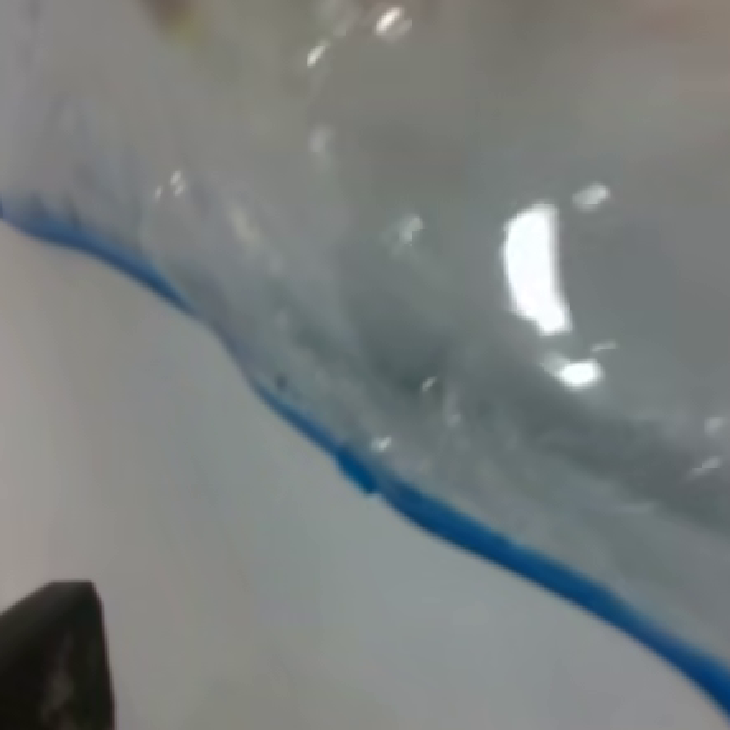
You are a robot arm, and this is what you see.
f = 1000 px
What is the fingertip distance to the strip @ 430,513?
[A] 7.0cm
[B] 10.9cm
B
